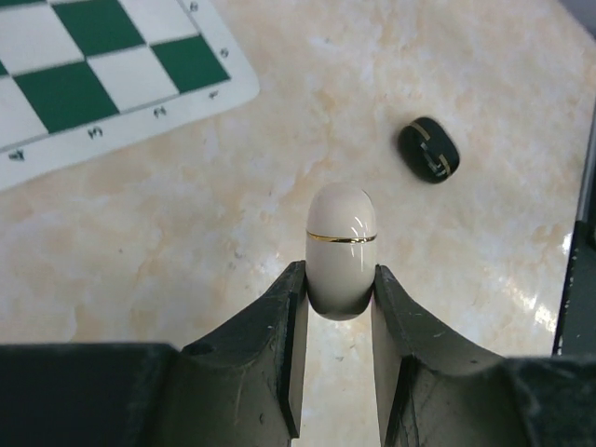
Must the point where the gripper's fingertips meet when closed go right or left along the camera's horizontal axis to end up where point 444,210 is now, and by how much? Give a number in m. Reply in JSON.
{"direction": "right", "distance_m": 0.104}

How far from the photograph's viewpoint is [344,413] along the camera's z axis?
9.34 inches

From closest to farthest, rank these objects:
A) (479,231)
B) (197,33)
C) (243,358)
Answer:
(243,358) < (197,33) < (479,231)

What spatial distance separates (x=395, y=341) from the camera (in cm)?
7.9

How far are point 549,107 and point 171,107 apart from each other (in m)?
0.410

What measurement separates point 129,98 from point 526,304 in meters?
0.334

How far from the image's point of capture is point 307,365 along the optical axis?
9.34 inches

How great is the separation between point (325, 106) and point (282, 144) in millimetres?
52

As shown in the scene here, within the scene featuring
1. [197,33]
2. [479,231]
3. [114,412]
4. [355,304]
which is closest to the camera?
[114,412]

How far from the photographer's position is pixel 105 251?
0.706ft

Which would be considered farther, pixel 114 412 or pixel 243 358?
pixel 243 358

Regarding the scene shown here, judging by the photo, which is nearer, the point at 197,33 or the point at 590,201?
the point at 197,33

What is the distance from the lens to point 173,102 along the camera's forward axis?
0.252 m

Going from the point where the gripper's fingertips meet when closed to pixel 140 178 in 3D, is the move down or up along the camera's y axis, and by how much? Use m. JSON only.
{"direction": "up", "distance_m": 0.044}

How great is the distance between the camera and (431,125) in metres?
0.309

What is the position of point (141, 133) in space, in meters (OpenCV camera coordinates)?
(-0.089, -0.051, 0.239)

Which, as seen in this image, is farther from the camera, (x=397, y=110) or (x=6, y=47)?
(x=397, y=110)

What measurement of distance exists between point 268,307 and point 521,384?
0.245ft

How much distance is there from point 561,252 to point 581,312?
58 millimetres

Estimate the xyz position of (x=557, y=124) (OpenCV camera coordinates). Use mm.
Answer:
(294, -113, 426)

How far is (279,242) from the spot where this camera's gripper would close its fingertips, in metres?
0.108

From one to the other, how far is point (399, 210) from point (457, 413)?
0.863ft

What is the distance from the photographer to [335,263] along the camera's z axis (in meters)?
0.118

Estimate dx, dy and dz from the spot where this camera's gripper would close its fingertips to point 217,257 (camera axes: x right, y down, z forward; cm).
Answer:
(-6.0, 0.0, 8.8)

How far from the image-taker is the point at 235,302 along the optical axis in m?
0.232

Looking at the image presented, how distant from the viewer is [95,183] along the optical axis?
0.223 metres

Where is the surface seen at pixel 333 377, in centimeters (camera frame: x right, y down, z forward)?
(2.2, 9.3, 24.1)
